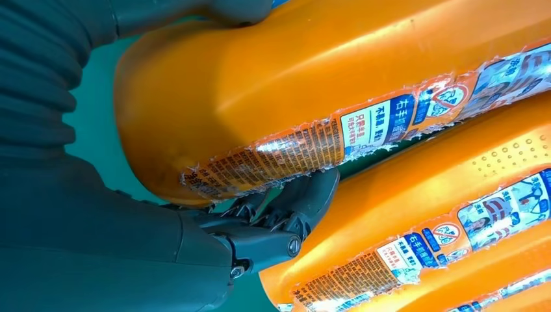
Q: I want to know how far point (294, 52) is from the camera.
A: Somewhere near 9.4 cm.
